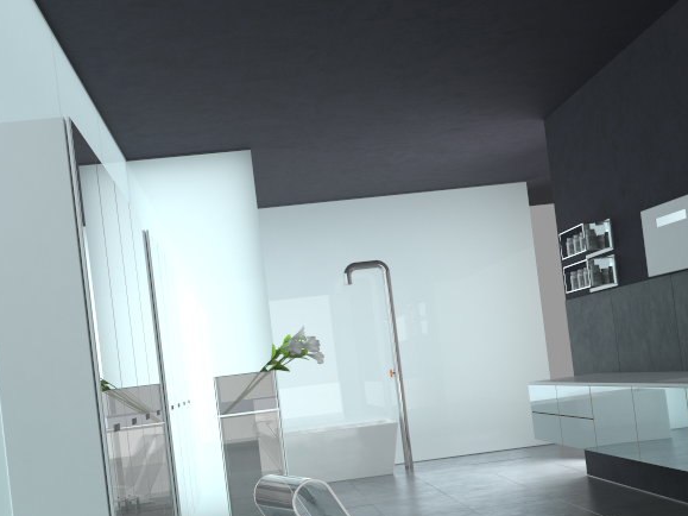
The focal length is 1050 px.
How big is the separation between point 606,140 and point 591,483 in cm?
337

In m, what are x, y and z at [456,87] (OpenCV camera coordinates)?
(1.01, -1.51, 9.50)

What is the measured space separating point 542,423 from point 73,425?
248 inches

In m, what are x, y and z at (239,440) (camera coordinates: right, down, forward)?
(-0.99, 1.72, 9.86)

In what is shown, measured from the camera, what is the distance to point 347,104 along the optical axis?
31.6ft

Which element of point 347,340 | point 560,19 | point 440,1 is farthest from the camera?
point 347,340

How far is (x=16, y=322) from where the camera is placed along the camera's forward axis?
13.9ft

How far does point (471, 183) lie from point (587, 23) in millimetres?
6873

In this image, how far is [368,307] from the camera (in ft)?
48.5

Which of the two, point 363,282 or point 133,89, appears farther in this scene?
point 363,282

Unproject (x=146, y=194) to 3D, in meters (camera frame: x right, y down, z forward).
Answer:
(-2.00, -0.64, 10.84)

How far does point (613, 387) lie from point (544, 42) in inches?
109

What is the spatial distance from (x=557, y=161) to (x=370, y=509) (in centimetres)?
405

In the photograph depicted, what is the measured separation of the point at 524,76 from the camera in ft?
30.8

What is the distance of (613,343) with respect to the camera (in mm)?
9697

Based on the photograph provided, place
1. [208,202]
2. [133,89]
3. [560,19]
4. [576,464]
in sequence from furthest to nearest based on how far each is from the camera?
[576,464]
[208,202]
[133,89]
[560,19]

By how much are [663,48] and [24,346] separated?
18.7ft

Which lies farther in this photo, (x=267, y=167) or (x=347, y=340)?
(x=347, y=340)

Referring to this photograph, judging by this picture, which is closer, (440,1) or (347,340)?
(440,1)

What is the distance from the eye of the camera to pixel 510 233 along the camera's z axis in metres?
15.1

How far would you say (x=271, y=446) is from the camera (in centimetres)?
987

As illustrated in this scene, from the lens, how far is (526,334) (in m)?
14.9

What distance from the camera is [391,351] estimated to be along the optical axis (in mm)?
14000
